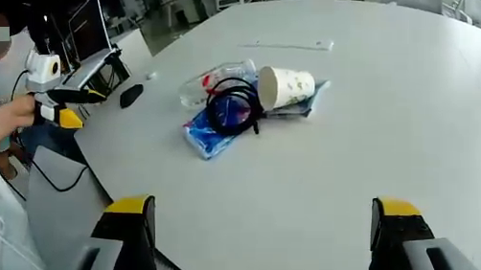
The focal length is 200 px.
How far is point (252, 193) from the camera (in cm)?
26.3
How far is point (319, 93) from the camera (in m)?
0.35
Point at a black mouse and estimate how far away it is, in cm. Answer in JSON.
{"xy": [128, 97], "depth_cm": 54.1}
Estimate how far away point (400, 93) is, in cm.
33.3
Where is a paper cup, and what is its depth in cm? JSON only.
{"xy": [282, 87], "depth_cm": 30.2}
